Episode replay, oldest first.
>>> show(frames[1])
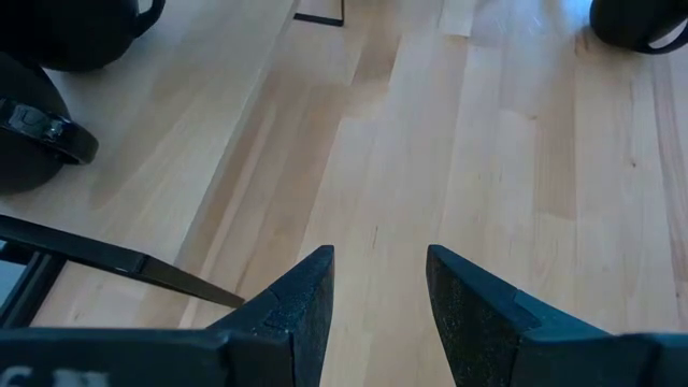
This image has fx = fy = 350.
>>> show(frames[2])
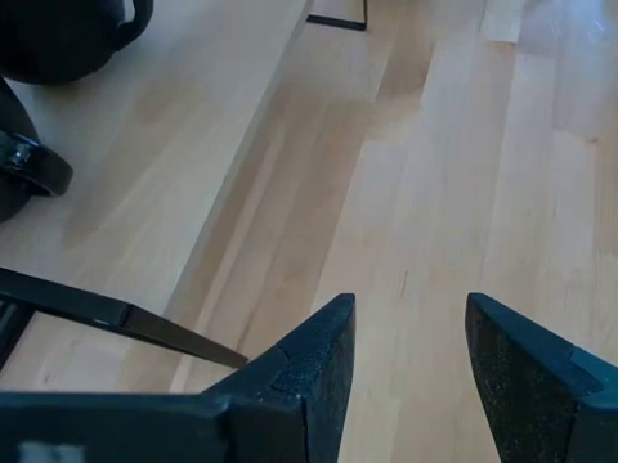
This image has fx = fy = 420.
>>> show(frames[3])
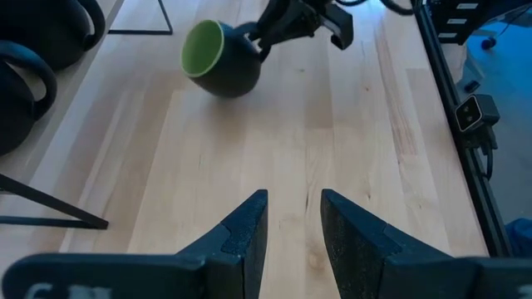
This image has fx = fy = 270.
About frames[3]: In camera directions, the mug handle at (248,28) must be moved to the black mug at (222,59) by 3.2 centimetres to the left, 5.1 centimetres down and 2.2 centimetres back.
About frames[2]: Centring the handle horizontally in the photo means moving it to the right.
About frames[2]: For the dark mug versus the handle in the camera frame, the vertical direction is up.
